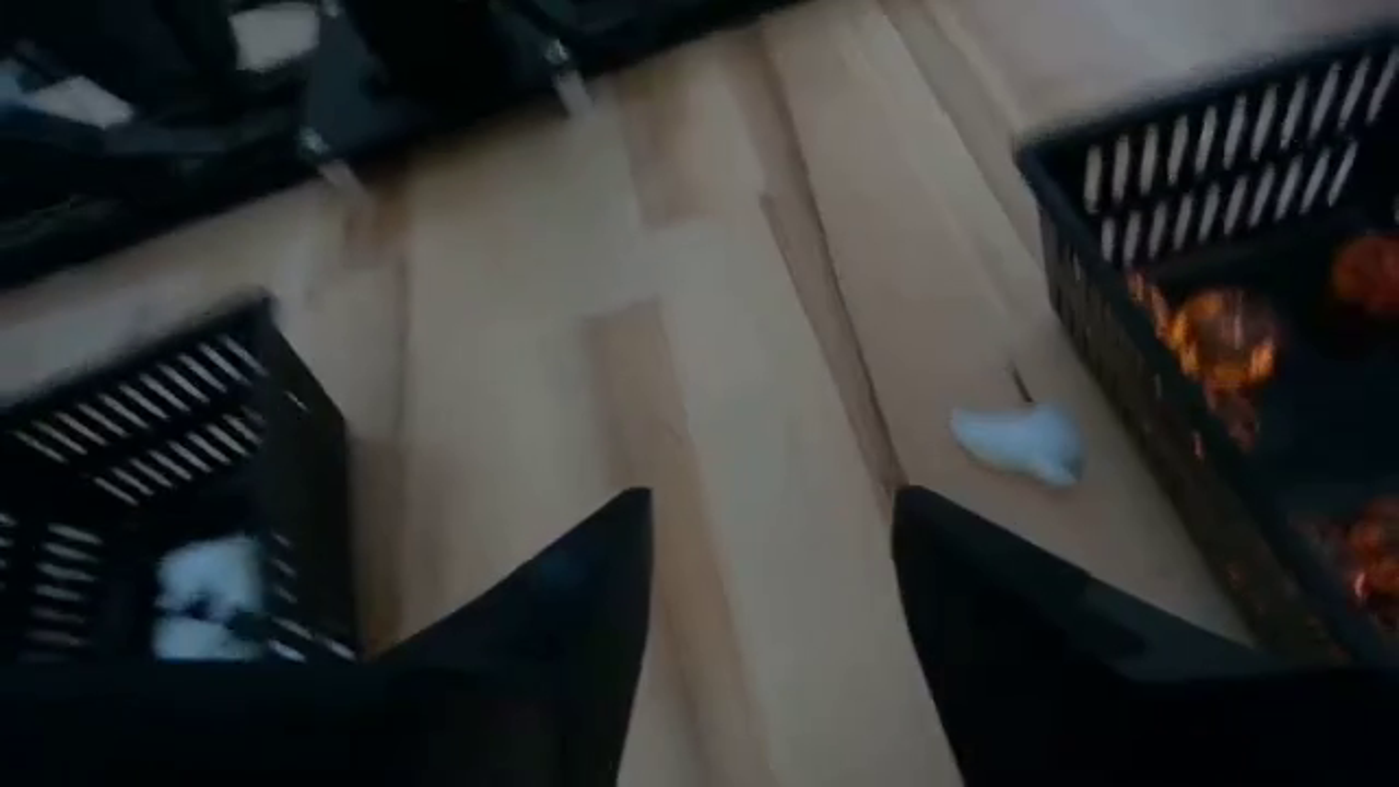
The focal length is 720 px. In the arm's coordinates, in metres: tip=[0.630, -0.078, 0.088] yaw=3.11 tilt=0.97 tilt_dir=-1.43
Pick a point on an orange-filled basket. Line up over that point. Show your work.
Orange-filled basket: at (1247, 329)
Going straight down, the gripper lands at: (821, 647)
Error right in the picture ≈ 0.118 m
Error up in the picture ≈ 0.072 m
Picture right, in the arm's axes = (cos(yaw), sin(yaw)) = (cos(3.11), sin(3.11)) = (-1.000, 0.032)
Picture up, in the arm's axes = (-sin(yaw), cos(yaw)) = (-0.032, -1.000)
Move = error right × picture right + error up × picture up = 0.118 × (-1.000, 0.032) + 0.072 × (-0.032, -1.000) = (-0.120, -0.068) m
Goal = tip + move = (0.630, -0.078) + (-0.120, -0.068) = (0.510, -0.146) m
Length of the move = √((-0.120)² + (-0.068)²) = 0.138 m
Lined up to begin with (within 0.02 m)? 0.138 ≥ 0.02, so no
